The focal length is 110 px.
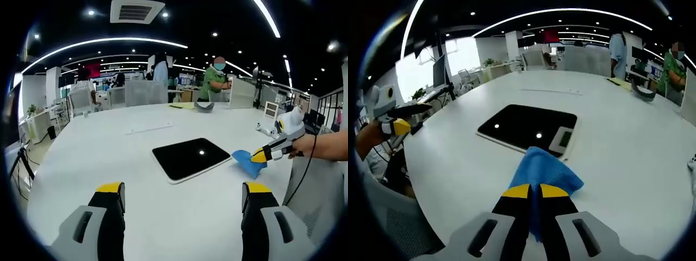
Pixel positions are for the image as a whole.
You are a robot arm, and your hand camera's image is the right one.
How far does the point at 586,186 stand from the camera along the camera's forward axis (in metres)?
0.14

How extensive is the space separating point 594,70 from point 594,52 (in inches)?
7.42

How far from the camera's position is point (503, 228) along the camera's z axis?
0.148 ft

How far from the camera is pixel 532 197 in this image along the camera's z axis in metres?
0.10

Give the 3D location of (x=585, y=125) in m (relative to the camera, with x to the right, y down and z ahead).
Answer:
(0.137, -0.020, 0.255)

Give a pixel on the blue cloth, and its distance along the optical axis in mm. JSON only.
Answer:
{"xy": [545, 173], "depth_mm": 125}

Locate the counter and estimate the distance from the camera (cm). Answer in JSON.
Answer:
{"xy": [456, 157], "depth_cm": 22.2}

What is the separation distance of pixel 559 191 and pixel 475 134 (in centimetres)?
26.1

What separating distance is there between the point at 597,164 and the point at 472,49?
582.0 centimetres

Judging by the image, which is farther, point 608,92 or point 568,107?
point 608,92

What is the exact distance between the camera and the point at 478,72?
352.6 cm

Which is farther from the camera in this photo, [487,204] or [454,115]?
[454,115]

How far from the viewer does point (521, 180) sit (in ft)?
0.41

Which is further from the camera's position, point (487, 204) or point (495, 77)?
point (495, 77)

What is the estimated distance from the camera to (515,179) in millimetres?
133

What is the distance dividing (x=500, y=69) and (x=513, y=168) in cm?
412.6

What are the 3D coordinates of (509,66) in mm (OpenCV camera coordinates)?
(-710, -2535, 3793)

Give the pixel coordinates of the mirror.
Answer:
(531, 126)

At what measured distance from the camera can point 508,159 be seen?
0.21m

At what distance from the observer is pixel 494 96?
51.1 cm
